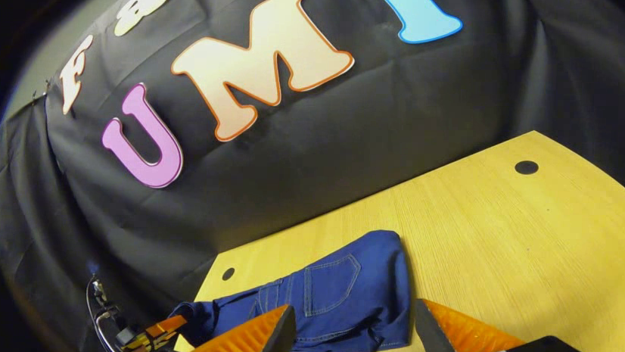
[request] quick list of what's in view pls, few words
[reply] denim garment, wooden table, black cloth, colorful letters, orange gripper fingers, some cables
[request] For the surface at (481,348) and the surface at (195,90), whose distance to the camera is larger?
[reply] The surface at (195,90).
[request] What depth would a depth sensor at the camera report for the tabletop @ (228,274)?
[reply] Roughly 0.655 metres.
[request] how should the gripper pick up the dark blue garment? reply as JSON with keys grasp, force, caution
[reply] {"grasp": "pinch a raised fold or edge of the fabric", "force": "firm enough that the cloth doesn't slip", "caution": "lift slowly, the fabric is limp and may unfold or drag"}
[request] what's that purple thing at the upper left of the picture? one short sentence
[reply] It's a purple letter U on the black cloth backdrop.
